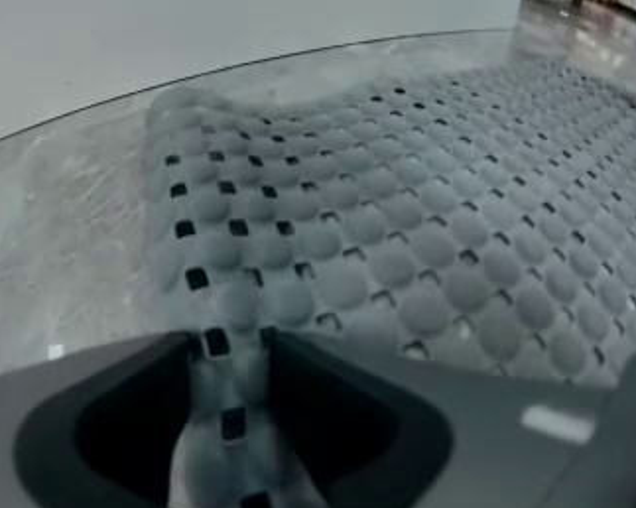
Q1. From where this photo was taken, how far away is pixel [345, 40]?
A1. 34.9 cm.

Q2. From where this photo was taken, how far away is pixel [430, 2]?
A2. 36.4 cm.

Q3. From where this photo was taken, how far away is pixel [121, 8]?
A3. 18.9 cm.

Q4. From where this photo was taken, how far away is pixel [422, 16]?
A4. 37.7 cm.

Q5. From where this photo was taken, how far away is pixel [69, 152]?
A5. 19.8 cm.

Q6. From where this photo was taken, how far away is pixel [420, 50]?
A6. 36.5 cm.

